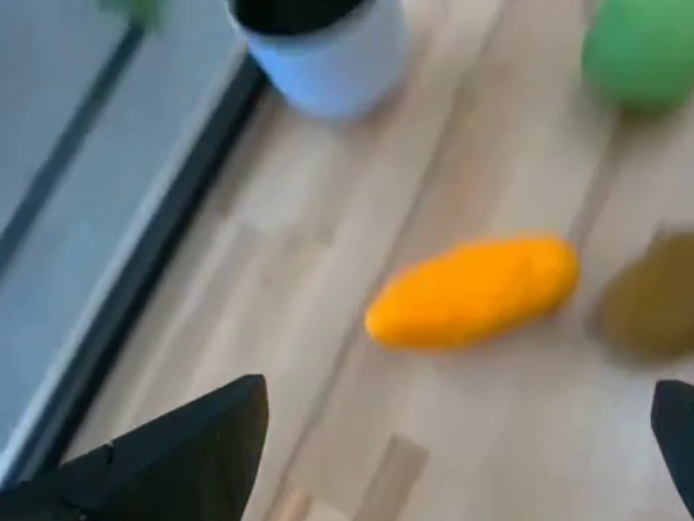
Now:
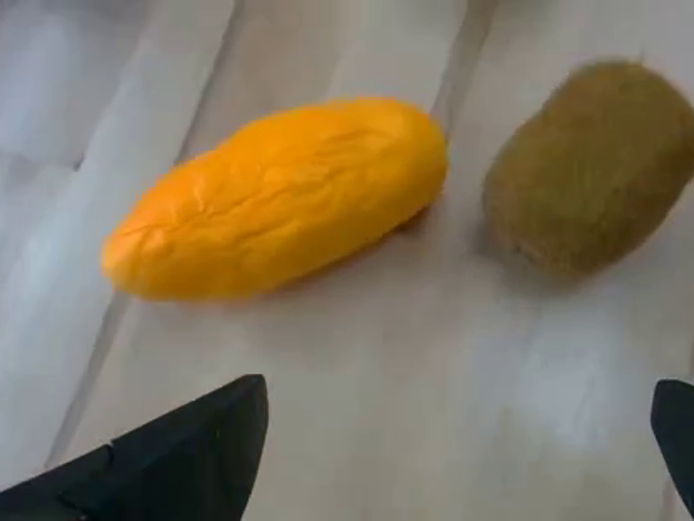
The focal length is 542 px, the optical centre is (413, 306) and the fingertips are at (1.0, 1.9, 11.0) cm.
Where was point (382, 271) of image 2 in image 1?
[527, 342]
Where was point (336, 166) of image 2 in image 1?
[512, 280]
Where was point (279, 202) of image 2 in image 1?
[477, 299]
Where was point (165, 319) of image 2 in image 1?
[388, 355]
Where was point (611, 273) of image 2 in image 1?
[683, 360]
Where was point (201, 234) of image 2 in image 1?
[430, 314]
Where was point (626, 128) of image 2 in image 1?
out of view
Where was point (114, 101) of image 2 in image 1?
[354, 203]
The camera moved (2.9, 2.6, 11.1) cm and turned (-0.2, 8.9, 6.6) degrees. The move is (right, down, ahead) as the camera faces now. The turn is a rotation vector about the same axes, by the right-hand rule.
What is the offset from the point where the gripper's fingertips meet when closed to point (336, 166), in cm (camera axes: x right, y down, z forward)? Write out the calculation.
Match in image 1: (512, 280)
Lens distortion: small
Corrected for the turn = (512, 280) rotated by (0.2, -8.9, -6.6) degrees = (423, 272)
Disparity in y = 272 − 166 = 106 px
Pixels from centre = 272 − 306 = -34 px
Depth = (focal length × move down − pixels from centre × move ahead) ÷ disparity = (542 × 2.6 − (-34) × 11.1) ÷ 106 = (1409.2 − (-377.4)) ÷ 106 = 1786.6 ÷ 106 = 16.9 cm
Right of the camera = (x − centre x) × depth ÷ focal length = (336 − 413) × 16.9 ÷ 542 = -2.4 cm
Down from the camera = (y − centre y) × depth ÷ focal length = (166 − 306) × 16.9 ÷ 542 = -4.4 cm
Offset = (right, down, depth) − fingertips = (-2.4, -4.4, 16.9) − (1.0, 1.9, 11.0) = (-3.4, -6.3, 5.9) cm
Is that point where the fingertips would close? no
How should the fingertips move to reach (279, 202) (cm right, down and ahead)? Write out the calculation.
Match in image 1: (477, 299)
Lens distortion: small
Corrected for the turn = (477, 299) rotated by (0.2, -8.9, -6.6) degrees = (391, 295)
Disparity in x = 391 − 279 = 112 px
Pixels from centre = 391 − 413 = -22 px
Depth = (focal length × move right − pixels from centre × move ahead) ÷ disparity = (542 × 2.9 − (-22) × 11.1) ÷ 112 = (1571.8 − (-244.2)) ÷ 112 = 1816 ÷ 112 = 16.2 cm
Right of the camera = (x − centre x) × depth ÷ focal length = (279 − 413) × 16.2 ÷ 542 = -4.0 cm
Down from the camera = (y − centre y) × depth ÷ focal length = (202 − 306) × 16.2 ÷ 542 = -3.1 cm
Offset = (right, down, depth) − fingertips = (-4.0, -3.1, 16.2) − (1.0, 1.9, 11.0) = (-5.0, -5.0, 5.2) cm
Is that point where the fingertips would close? no
